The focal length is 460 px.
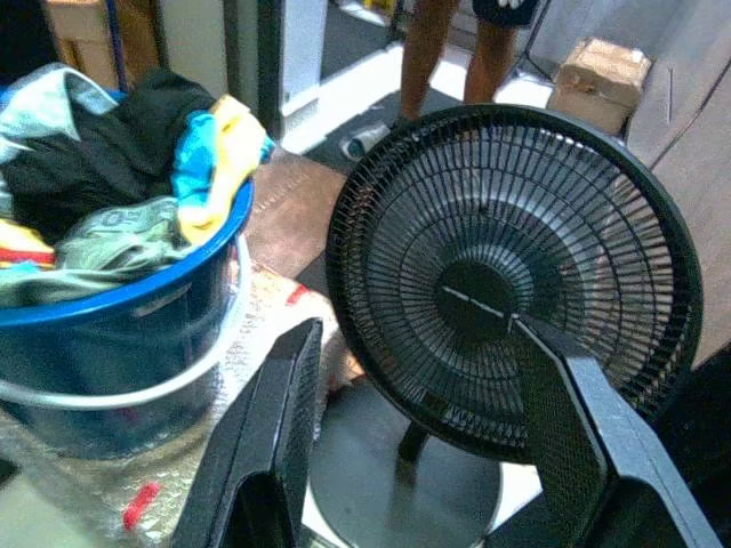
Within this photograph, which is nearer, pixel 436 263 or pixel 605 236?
pixel 605 236

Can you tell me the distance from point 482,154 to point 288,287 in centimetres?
44.0

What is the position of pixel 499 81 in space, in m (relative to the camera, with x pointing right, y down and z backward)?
(0.362, -0.505, -1.220)

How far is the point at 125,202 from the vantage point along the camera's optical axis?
42.7 centimetres

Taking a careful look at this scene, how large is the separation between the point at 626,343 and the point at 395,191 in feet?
0.779

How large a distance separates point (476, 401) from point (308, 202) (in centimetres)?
86.2

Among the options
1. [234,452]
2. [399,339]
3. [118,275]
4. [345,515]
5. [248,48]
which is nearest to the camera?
[234,452]

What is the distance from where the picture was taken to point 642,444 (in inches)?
2.79

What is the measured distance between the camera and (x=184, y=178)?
0.450 metres

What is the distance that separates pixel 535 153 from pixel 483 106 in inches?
2.16

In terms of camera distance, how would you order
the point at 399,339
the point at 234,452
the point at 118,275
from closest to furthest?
1. the point at 234,452
2. the point at 118,275
3. the point at 399,339

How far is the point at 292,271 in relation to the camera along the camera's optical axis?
1.063 m

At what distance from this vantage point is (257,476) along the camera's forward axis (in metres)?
0.068

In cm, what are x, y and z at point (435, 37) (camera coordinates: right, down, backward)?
(18.7, -60.5, -118.2)

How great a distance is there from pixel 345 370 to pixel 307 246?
375 millimetres

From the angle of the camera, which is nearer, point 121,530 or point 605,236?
point 605,236

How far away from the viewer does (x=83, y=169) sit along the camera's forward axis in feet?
1.360

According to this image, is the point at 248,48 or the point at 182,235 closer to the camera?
the point at 182,235

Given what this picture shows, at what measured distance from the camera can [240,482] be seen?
0.221 feet

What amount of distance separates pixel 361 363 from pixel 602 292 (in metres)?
0.271

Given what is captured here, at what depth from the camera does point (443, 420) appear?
0.500 meters

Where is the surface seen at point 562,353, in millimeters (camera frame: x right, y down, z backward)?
(39, 16, -89)

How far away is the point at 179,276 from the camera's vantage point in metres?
0.339
